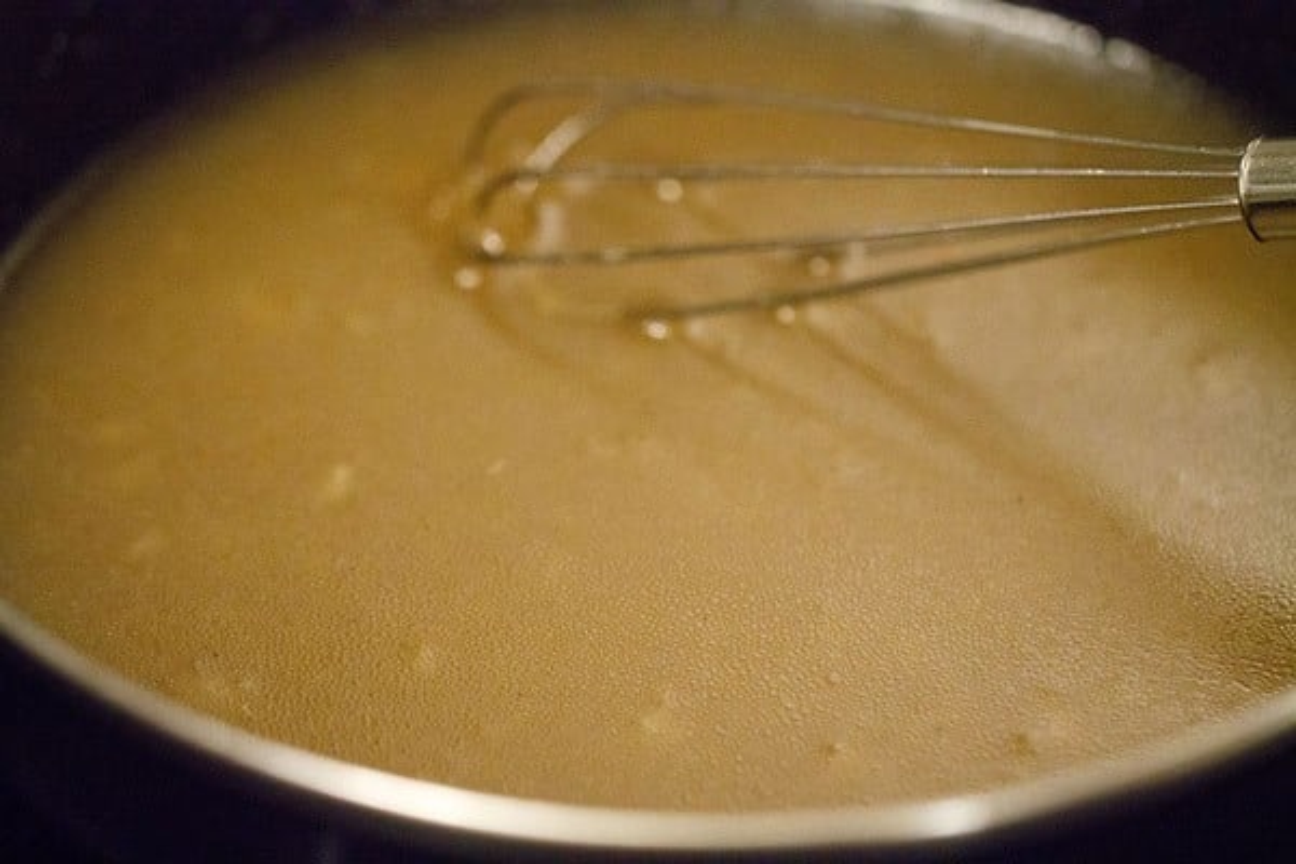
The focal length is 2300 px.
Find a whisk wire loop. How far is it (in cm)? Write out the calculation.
Pixel: (1096, 223)
Endpoints: (480, 178), (1290, 204)
Size in the image = √((1290 − 480)² + (204 − 178)²) = 810 px
Real size ≈ 14.0 cm
Depth = focal length × real size / size in the image = 2300 × 14.0 / 810 = 39.8 cm
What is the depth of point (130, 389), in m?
0.397
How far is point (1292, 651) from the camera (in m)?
0.348
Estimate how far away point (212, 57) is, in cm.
47.1
